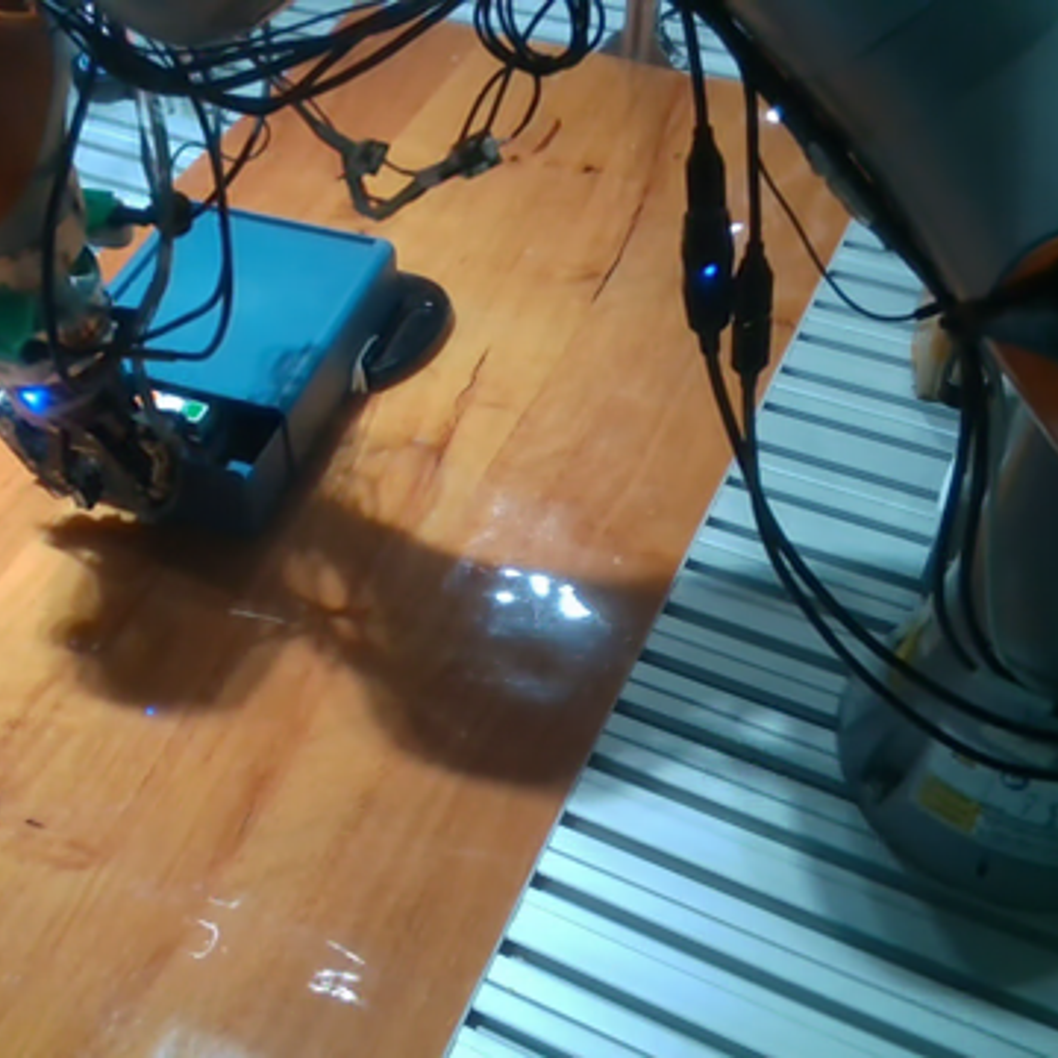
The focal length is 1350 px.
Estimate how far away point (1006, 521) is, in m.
0.68
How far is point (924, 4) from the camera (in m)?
0.47
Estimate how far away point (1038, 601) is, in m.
0.67
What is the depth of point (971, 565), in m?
0.69
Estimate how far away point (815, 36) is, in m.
0.49
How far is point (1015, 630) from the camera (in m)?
0.67
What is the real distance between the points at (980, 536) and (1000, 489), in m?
0.03
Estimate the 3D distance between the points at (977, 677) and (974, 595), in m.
0.04
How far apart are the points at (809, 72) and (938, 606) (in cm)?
32.1
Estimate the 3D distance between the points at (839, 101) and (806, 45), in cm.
2.6
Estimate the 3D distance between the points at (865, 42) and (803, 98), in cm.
3.9
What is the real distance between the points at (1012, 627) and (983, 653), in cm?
2.1
